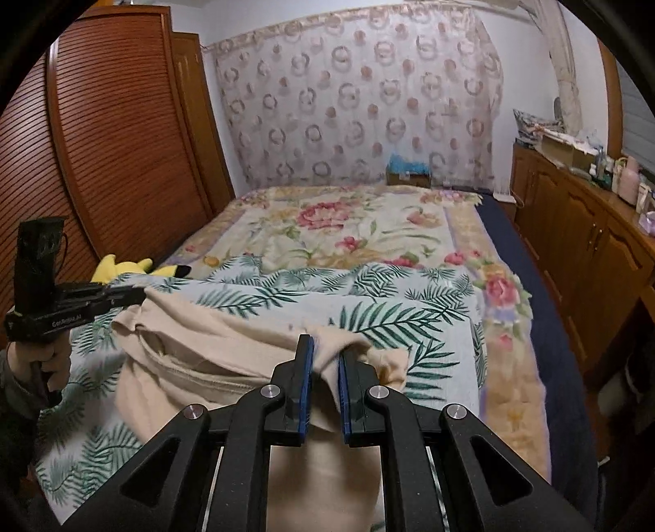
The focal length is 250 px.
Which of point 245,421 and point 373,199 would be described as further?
point 373,199

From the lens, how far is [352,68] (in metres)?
1.367

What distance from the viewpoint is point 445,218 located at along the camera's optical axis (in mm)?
950

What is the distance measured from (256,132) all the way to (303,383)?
2253mm

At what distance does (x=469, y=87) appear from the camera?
1.189 m

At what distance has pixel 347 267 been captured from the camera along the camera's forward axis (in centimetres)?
76.6

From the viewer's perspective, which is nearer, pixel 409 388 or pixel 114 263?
pixel 409 388

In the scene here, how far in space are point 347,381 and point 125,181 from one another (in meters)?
1.159

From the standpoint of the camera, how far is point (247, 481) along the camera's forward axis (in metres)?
0.043

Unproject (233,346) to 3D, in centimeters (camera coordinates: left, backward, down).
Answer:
(6.9, -17.4, 5.0)

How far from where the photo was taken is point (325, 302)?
29.2 centimetres

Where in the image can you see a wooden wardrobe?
[123, 143]

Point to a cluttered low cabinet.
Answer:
(594, 246)

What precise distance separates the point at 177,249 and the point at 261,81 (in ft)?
5.063

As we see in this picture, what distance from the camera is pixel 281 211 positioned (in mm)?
1222

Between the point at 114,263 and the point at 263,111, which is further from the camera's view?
the point at 263,111

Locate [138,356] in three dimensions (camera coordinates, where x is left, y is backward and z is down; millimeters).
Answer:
(187, -191, 78)

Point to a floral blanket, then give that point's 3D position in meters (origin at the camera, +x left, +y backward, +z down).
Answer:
[348,229], at (-0.083, -0.965, -0.188)

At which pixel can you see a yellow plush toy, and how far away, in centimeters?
(123, 266), 62.8 centimeters

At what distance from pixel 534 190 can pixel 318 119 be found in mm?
1664

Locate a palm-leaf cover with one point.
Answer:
(409,295)

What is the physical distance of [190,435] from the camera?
5.6cm

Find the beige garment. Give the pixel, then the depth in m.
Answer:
[213,344], 0.180 m
